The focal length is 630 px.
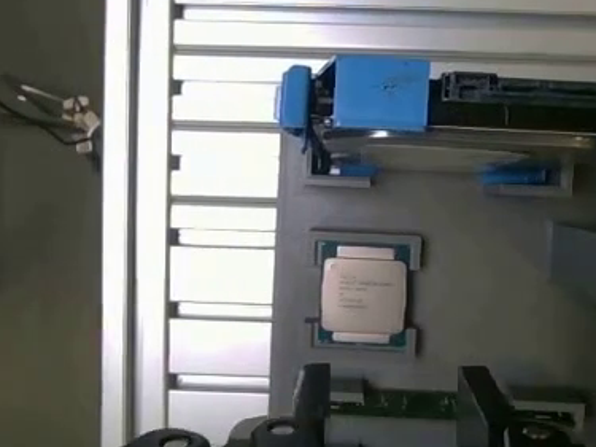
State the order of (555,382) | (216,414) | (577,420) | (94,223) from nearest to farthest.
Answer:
(577,420) → (555,382) → (216,414) → (94,223)

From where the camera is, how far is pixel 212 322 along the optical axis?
1.127 feet

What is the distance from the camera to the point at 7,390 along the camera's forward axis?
4.027 feet

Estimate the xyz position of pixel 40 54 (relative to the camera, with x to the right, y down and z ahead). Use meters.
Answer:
(-0.463, -0.305, 1.152)

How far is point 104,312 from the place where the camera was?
0.345 m

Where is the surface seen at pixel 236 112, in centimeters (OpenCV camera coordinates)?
(-3.2, -5.9, 33.5)

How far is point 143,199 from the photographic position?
34.4cm

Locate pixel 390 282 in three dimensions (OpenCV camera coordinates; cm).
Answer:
(4.6, 2.9, 31.2)

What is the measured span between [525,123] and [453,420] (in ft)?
0.595

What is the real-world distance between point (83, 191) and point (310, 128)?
107.0cm

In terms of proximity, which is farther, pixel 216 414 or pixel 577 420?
pixel 216 414

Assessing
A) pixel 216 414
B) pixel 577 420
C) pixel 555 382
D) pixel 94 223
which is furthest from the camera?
pixel 94 223

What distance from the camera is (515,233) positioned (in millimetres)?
318

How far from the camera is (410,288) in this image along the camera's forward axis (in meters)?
0.325

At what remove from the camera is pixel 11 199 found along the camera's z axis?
1.197 m

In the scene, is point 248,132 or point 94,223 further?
point 94,223

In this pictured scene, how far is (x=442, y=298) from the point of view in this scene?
32.4 cm

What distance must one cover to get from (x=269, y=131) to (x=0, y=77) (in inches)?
39.54

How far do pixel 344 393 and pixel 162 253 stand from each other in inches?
4.78

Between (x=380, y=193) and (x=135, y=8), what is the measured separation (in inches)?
6.46

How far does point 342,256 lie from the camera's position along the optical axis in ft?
1.036

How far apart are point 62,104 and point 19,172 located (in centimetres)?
16.9

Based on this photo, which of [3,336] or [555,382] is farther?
[3,336]
